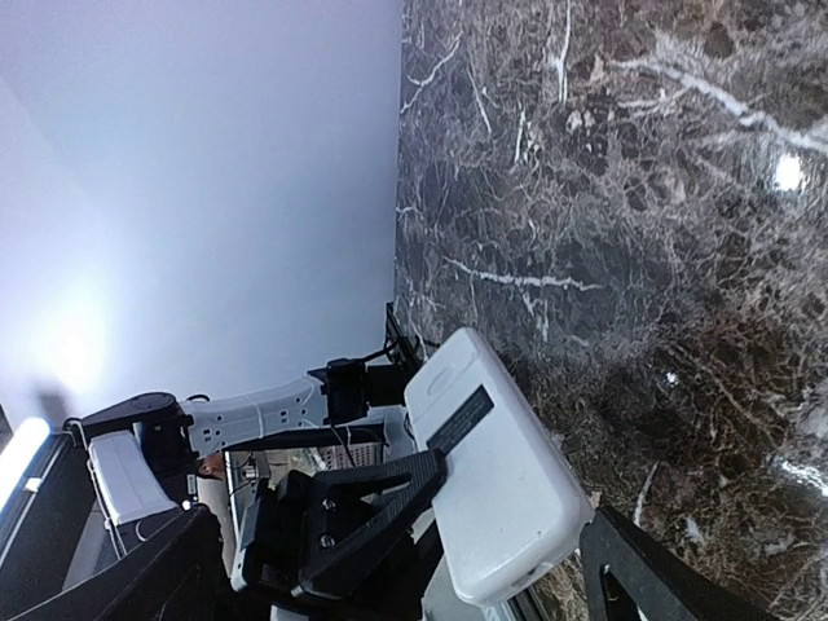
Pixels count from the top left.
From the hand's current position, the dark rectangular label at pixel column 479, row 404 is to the right.
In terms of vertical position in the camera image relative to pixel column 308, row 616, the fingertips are further up.
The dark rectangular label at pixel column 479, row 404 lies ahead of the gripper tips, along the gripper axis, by 7.8 cm.
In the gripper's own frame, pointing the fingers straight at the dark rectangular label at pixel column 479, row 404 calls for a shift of 3.0 cm to the right and 2.1 cm down.
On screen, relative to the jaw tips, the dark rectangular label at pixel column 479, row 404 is higher.
